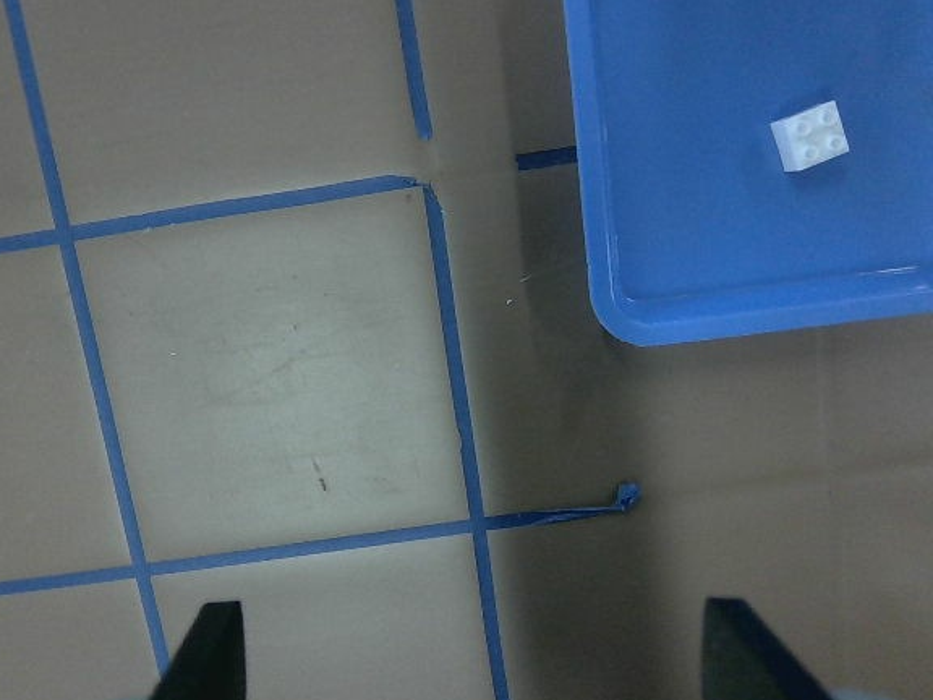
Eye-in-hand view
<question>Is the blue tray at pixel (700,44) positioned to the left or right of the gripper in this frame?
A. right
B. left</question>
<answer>A</answer>
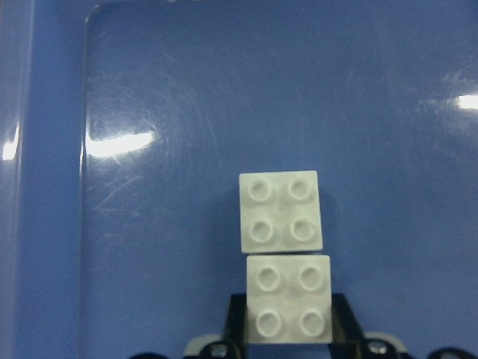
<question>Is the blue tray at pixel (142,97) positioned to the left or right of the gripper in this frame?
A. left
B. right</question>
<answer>A</answer>
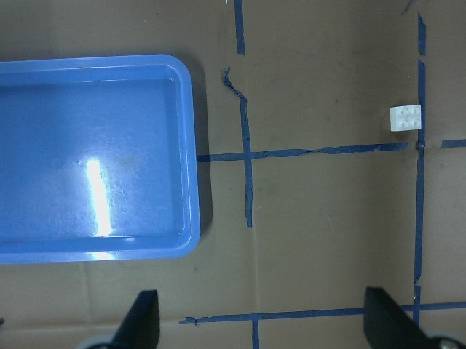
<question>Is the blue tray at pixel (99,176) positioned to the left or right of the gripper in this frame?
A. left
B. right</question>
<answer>A</answer>
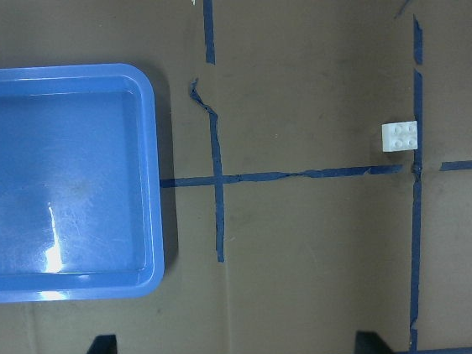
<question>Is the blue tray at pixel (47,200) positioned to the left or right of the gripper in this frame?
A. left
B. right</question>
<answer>A</answer>
